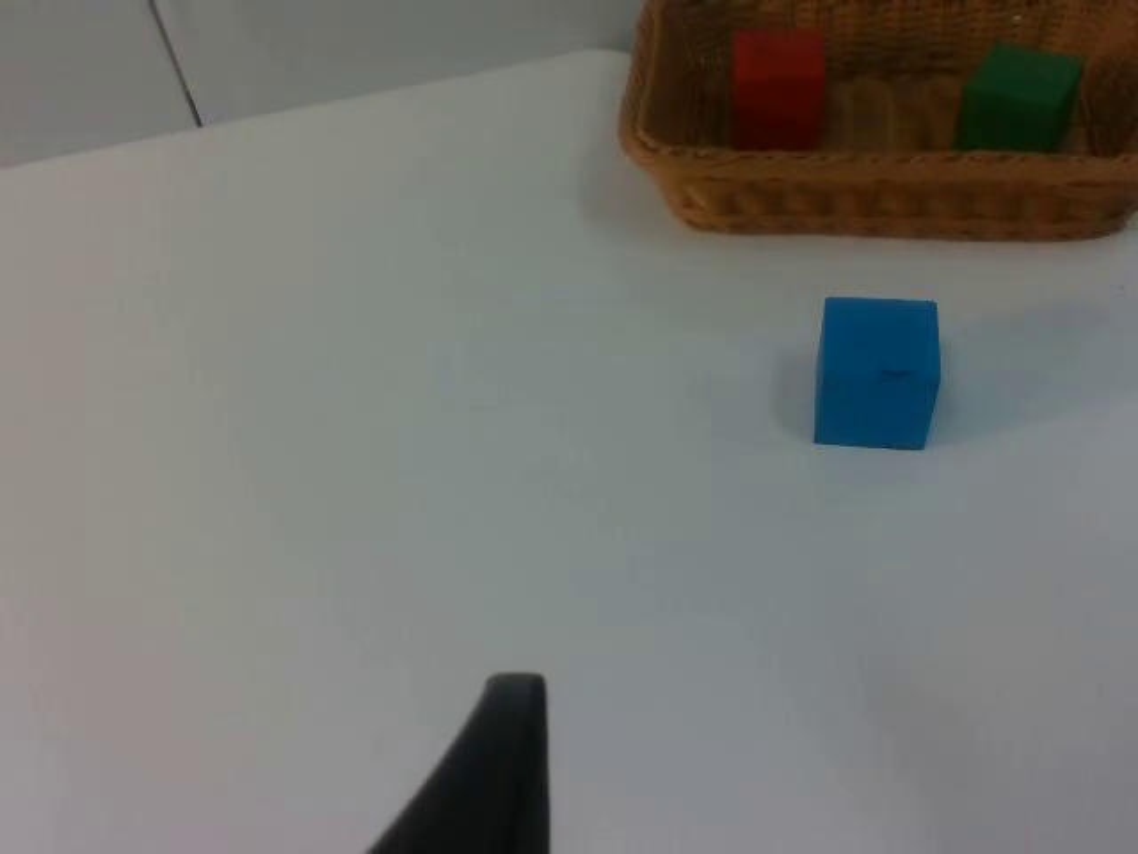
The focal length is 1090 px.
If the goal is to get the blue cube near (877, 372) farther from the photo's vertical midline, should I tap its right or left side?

left

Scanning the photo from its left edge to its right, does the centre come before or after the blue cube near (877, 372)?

before

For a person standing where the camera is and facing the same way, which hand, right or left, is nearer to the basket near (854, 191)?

right

